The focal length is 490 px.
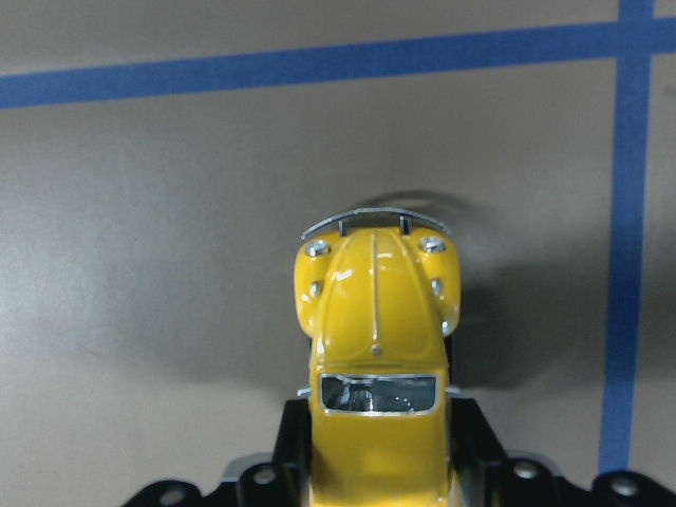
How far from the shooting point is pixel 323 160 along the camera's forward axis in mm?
157

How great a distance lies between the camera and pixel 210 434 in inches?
7.08

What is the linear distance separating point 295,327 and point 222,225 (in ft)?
0.140

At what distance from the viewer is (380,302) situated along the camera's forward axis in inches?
5.05

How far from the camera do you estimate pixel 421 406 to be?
0.124m

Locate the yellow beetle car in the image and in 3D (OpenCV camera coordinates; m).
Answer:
(375, 318), at (0.009, 0.016, 0.127)

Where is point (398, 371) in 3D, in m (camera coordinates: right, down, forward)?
(0.015, 0.030, 0.125)

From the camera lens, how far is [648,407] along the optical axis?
16.8cm

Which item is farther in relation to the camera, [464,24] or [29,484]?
[29,484]

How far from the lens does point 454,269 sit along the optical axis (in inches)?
5.24

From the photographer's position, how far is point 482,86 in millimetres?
150

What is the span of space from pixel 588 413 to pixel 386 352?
0.298ft

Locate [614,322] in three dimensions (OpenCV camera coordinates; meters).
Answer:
(0.091, 0.022, 0.162)

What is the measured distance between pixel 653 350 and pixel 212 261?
0.151m

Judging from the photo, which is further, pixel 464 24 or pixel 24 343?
pixel 24 343

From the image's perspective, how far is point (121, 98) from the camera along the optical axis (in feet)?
0.515

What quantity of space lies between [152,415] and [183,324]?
38 mm

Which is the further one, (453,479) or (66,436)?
(66,436)
